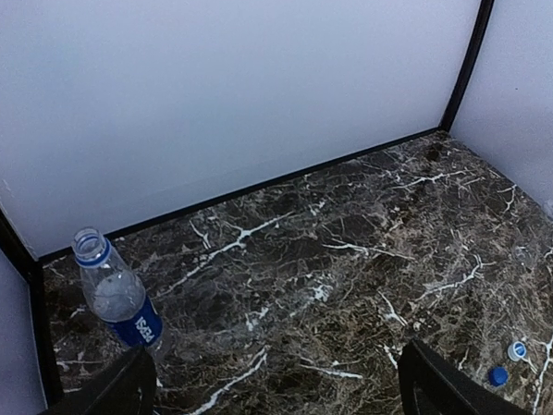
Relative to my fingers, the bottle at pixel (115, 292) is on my left.
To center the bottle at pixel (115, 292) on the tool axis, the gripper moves 135mm to the left and 87mm down.
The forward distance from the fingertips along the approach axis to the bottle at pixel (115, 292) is 121mm.
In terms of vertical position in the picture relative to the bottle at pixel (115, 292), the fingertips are further down.
